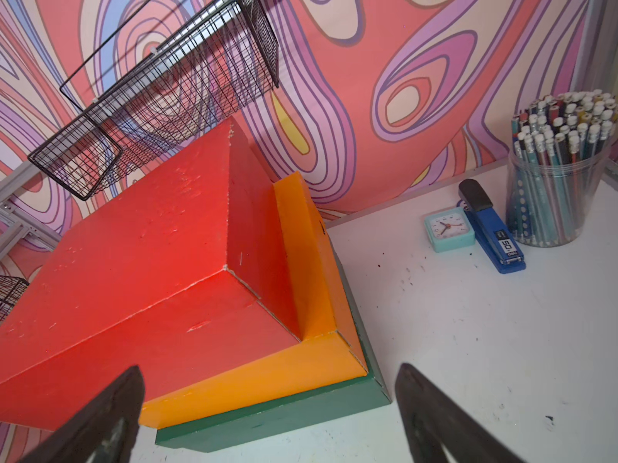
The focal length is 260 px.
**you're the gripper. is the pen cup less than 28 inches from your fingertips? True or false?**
True

